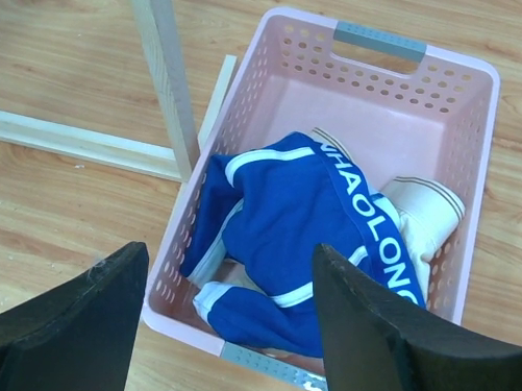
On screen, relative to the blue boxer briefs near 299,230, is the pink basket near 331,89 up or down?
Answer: Up.
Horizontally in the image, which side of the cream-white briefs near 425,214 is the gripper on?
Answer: Left.
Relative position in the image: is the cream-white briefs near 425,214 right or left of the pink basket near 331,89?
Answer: Right.
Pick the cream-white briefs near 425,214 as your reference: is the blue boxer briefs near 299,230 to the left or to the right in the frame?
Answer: Left.
